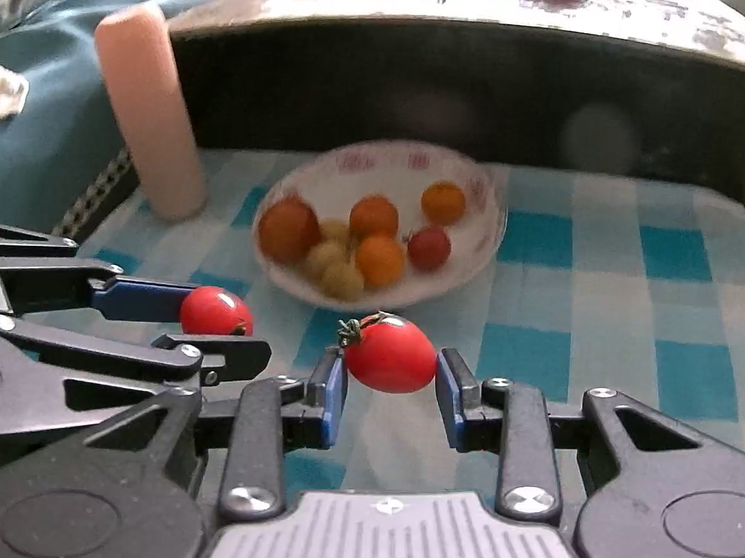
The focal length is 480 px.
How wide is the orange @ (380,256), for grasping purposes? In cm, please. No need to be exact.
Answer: 3cm
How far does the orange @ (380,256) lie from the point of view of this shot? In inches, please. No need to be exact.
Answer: 12in
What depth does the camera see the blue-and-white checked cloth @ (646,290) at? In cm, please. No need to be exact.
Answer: 29cm
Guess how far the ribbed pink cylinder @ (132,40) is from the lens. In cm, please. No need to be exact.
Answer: 28cm
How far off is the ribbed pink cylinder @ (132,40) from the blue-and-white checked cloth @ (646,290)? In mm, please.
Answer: 405mm
